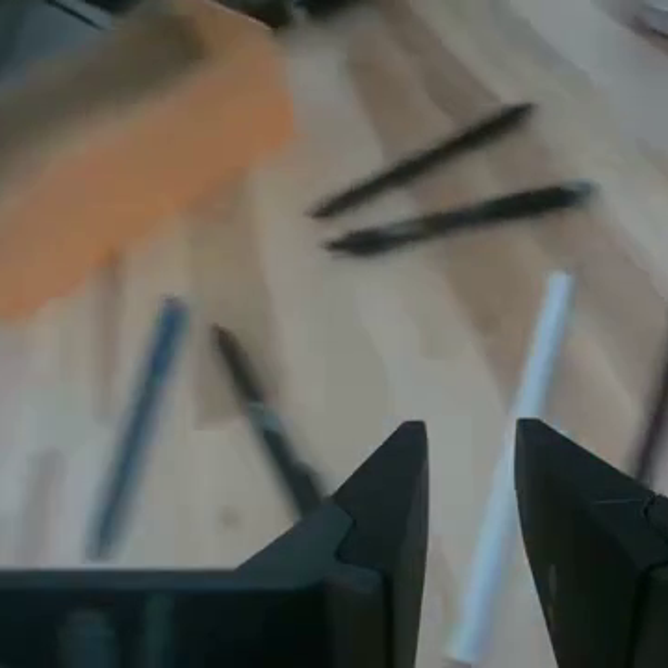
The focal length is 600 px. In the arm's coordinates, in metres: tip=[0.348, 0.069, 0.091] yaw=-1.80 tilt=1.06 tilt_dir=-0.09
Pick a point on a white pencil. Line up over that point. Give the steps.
White pencil: at (488, 565)
Where the gripper would land: (532, 605)
Offset right in the picture ≈ -0.013 m
Offset up in the picture ≈ 0.012 m
Picture right, in the arm's axes = (cos(yaw), sin(yaw)) = (cos(-1.80), sin(-1.80)) = (-0.227, -0.974)
Picture up, in the arm's axes = (-sin(yaw), cos(yaw)) = (0.974, -0.227)
Move = offset right × picture right + offset up × picture up = -0.013 × (-0.227, -0.974) + 0.012 × (0.974, -0.227) = (0.015, 0.010) m
Goal = tip + move = (0.348, 0.069) + (0.015, 0.010) = (0.363, 0.079) m
Length of the move = √(0.015² + 0.010²) = 0.018 m
Already lined up (within 0.02 m)? 0.018 < 0.02, so yes
